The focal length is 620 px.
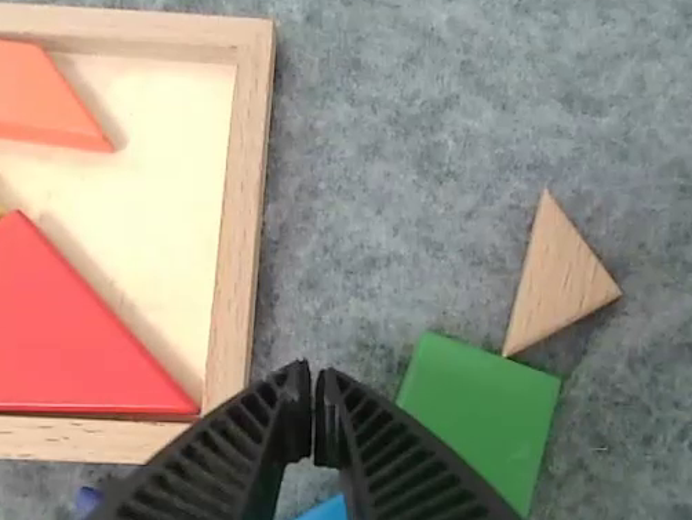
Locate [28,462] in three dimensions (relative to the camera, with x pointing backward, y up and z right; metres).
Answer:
(-0.147, -0.048, -0.075)

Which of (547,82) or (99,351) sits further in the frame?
(547,82)

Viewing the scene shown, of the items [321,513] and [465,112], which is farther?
[465,112]

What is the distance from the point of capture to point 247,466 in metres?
0.10

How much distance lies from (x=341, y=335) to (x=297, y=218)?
0.04 meters

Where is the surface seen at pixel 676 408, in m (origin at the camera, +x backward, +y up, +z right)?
(-0.155, -0.037, 0.082)

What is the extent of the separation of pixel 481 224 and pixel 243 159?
6.7 cm

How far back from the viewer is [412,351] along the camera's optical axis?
161mm

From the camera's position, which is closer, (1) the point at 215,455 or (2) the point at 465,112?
(1) the point at 215,455

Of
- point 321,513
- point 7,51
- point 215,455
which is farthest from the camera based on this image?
point 7,51

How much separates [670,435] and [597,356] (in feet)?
0.08

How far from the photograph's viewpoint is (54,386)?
0.14 m

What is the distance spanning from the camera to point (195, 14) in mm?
189

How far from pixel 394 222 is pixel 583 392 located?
0.212 feet

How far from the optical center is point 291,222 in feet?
0.56

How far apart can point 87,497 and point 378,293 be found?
8.4 cm

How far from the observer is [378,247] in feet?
0.55

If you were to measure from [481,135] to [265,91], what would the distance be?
6.2cm

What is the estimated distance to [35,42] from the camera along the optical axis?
0.18 m

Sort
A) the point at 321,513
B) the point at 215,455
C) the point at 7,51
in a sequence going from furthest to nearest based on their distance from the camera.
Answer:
1. the point at 7,51
2. the point at 321,513
3. the point at 215,455

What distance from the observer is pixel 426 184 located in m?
0.17

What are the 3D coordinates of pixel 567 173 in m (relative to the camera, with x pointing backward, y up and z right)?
(-0.177, 0.024, 0.062)

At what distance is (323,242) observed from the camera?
0.17m
